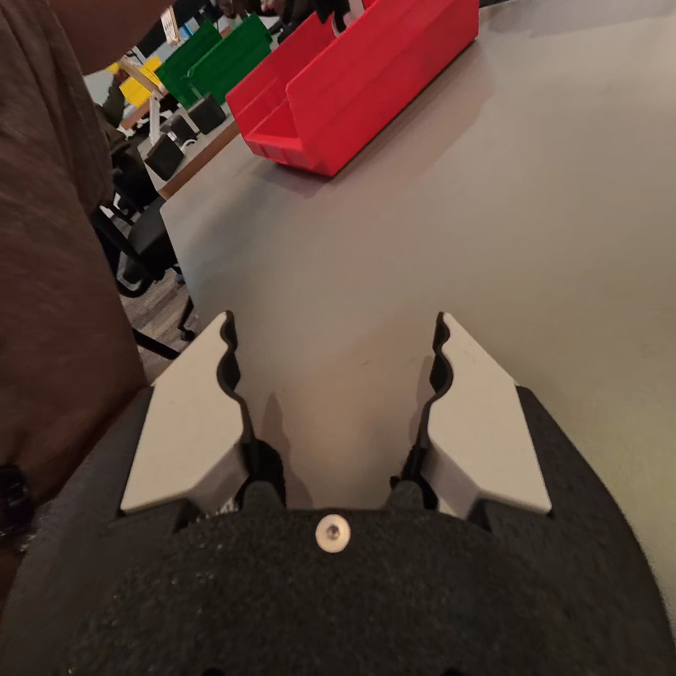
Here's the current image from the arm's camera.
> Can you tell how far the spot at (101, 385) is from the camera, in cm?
Looks like 24.6 cm.
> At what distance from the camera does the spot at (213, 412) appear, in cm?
I'd estimate 7.8 cm.
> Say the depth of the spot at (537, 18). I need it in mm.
Approximately 322 mm.
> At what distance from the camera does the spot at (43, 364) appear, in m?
That's 0.206 m.
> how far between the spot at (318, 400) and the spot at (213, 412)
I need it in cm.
12.9 cm
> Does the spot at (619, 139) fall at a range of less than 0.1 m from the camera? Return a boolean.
false
